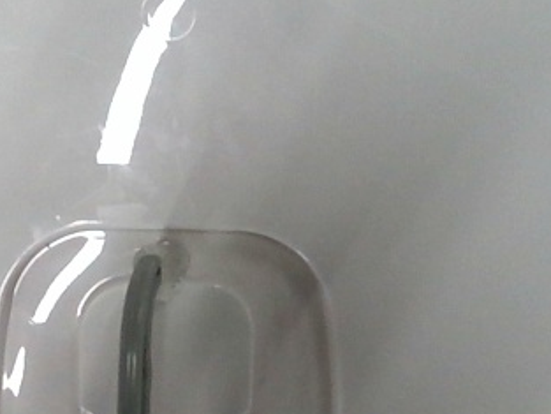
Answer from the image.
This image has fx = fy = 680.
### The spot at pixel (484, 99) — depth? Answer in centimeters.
~19.6 cm

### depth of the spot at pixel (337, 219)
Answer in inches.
~7.6 in

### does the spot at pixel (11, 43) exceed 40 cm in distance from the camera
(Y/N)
N

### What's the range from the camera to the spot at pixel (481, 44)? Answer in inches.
~7.7 in

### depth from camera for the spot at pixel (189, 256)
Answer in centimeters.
~18.6 cm

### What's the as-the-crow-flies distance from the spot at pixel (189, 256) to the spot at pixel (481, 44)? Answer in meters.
~0.095 m

